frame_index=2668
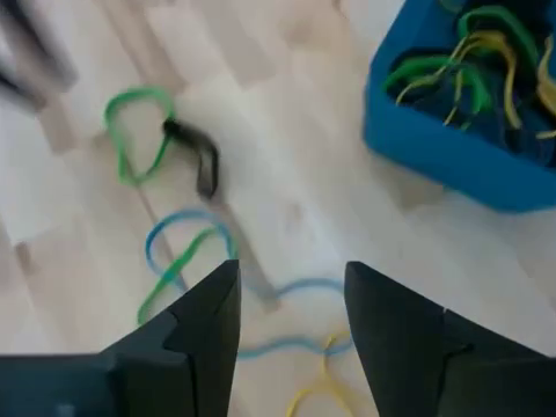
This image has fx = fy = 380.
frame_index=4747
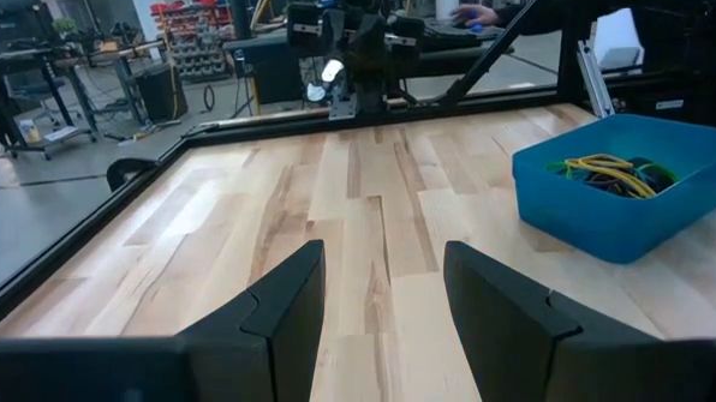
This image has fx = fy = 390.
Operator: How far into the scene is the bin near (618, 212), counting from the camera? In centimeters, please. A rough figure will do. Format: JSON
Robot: {"answer_cm": 26}
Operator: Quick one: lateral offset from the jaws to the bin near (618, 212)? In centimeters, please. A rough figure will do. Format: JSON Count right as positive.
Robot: {"right_cm": 17}
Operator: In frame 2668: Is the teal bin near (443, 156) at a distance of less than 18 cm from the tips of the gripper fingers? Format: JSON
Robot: {"answer": true}
